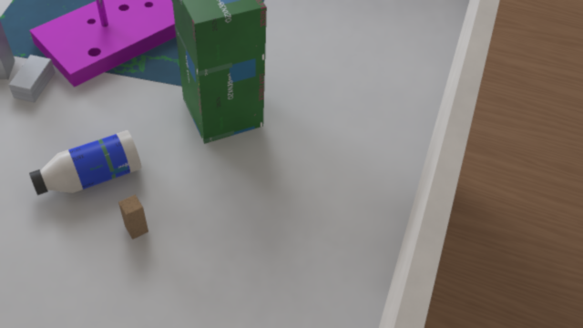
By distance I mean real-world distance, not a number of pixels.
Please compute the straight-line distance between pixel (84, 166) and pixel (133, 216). 0.099 m
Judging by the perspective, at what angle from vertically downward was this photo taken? 38°
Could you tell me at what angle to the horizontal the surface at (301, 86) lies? 0°
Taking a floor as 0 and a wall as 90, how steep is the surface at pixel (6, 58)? 90°
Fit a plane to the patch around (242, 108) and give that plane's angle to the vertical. 0°
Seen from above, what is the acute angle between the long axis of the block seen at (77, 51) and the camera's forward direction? 45°
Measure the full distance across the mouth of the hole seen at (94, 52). 0.019 m
